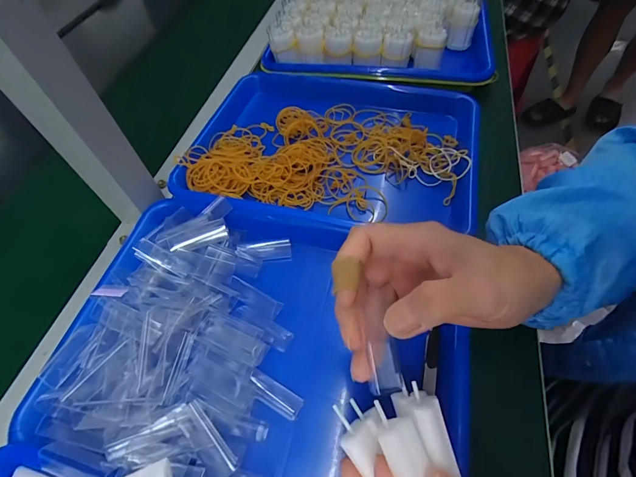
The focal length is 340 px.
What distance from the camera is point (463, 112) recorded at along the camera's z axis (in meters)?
0.443

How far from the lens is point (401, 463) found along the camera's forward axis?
6.47 inches

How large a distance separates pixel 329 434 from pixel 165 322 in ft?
0.531

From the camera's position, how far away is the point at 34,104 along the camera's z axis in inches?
9.91

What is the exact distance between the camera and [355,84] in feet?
1.535

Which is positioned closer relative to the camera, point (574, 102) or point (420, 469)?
point (420, 469)

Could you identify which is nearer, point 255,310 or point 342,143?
point 255,310

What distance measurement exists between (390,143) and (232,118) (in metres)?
0.268

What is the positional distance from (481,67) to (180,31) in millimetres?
1652

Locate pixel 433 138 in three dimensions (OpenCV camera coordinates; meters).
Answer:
(0.145, -0.126, 0.427)

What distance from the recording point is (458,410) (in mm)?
257

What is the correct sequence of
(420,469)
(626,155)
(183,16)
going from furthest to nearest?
(183,16) → (626,155) → (420,469)

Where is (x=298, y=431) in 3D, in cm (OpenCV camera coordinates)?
(-1.5, 15.0, 26.3)

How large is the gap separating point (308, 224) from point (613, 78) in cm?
169.7

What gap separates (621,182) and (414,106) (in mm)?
270

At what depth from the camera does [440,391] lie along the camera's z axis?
0.264m

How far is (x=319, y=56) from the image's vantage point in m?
0.479

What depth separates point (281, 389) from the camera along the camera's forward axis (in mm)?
278

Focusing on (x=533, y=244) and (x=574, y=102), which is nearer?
(x=533, y=244)

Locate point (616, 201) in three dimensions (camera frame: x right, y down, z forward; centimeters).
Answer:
(20.4, -2.6, 23.2)

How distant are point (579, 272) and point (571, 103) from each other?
64.47 inches

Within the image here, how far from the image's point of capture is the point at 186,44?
5.514 ft

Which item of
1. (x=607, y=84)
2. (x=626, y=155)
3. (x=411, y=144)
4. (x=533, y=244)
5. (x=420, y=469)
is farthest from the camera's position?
(x=607, y=84)
